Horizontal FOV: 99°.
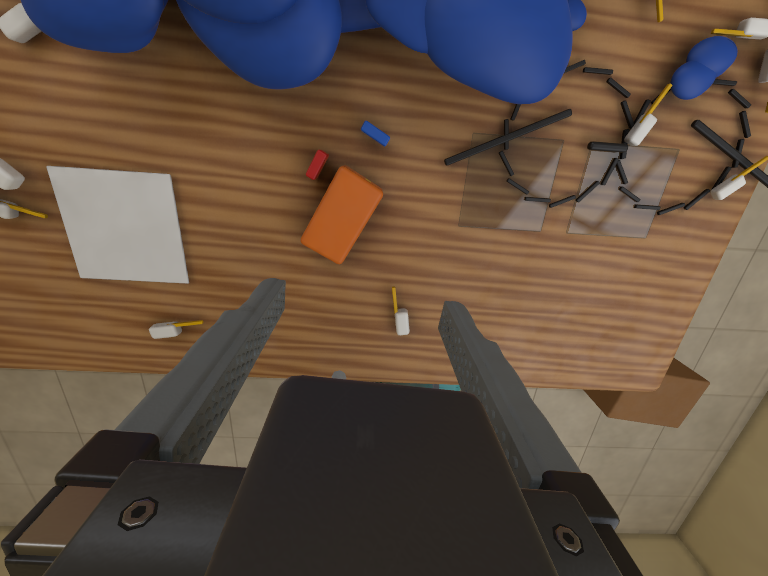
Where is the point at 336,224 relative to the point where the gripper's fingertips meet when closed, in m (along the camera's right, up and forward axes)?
(-0.038, 0.073, 0.160)

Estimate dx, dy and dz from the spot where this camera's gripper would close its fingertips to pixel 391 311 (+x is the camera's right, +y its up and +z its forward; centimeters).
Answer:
(1.9, -2.0, 23.3)

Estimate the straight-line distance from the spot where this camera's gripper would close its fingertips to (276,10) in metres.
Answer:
0.217

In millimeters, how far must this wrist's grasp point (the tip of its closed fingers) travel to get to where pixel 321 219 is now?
183

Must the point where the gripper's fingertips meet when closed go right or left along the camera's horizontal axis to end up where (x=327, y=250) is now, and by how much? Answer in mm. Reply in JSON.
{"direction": "left", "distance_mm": 49}

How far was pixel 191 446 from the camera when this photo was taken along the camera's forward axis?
0.078m

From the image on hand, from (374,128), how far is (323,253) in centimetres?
13.0

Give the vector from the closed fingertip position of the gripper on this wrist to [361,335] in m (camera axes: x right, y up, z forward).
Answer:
(-0.019, -0.052, 0.244)

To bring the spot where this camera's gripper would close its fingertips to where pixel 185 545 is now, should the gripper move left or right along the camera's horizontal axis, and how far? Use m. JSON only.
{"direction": "left", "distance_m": 0.018}

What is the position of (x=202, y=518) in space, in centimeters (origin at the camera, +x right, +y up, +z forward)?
(-2.7, -3.4, 4.8)

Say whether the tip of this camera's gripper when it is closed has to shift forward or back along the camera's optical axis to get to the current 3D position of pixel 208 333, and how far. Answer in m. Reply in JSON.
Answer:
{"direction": "back", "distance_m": 0.060}

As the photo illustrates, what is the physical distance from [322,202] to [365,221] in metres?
0.046

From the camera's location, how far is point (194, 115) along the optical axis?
314 millimetres

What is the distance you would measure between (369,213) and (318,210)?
5.1 centimetres

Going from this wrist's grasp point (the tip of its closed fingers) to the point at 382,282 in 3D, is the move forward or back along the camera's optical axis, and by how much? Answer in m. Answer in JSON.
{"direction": "forward", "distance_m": 0.218}

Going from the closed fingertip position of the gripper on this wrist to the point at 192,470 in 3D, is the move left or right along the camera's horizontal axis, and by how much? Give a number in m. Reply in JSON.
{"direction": "left", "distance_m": 0.022}

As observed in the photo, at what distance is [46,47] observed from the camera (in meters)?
0.290

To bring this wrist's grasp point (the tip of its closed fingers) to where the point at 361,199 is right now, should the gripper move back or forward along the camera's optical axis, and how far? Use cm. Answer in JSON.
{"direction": "forward", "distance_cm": 15.1}

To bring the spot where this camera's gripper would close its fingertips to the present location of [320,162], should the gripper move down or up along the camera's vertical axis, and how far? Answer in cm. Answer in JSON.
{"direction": "up", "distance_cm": 12.9}

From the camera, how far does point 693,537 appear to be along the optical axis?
1.681 meters
